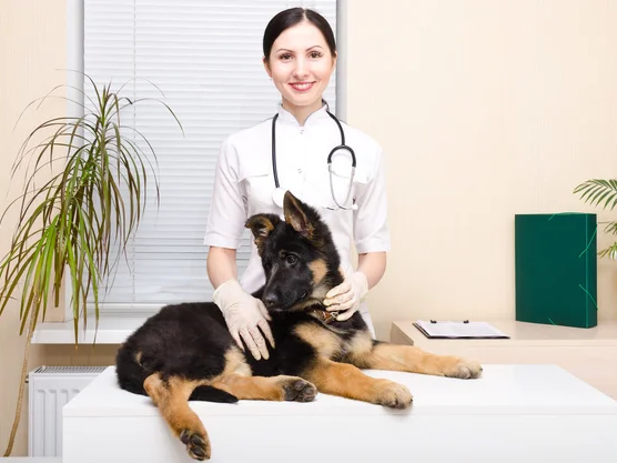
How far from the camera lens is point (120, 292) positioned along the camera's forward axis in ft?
10.2

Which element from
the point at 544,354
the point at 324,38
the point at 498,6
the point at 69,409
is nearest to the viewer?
the point at 69,409

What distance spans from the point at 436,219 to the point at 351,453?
6.41 feet

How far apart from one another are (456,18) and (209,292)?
5.88ft

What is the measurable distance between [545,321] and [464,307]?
1.26 feet

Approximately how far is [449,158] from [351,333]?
1.69 meters

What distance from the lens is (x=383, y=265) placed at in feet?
6.26

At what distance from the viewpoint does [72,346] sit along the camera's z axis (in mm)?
3006

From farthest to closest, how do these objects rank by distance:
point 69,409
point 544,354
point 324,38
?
point 544,354, point 324,38, point 69,409

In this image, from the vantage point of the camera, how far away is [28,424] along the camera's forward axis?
2912 millimetres

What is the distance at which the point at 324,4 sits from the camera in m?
3.05

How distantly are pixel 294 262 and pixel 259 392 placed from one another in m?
0.31

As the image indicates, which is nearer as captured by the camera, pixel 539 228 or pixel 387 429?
pixel 387 429

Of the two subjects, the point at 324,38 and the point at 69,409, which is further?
the point at 324,38

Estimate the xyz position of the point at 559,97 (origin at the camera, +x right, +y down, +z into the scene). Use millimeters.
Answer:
(1209, -646, 2990)

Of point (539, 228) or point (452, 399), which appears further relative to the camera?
point (539, 228)

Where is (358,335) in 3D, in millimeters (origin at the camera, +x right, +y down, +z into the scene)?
(124, 256, 1524)

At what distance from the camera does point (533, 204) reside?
300cm

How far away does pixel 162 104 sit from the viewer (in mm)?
3070

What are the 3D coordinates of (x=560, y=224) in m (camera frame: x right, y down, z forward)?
(1.08, -0.03, 2.66)

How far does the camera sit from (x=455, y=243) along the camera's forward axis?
9.84ft

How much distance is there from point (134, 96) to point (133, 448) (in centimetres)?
224

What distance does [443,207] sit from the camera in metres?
2.99
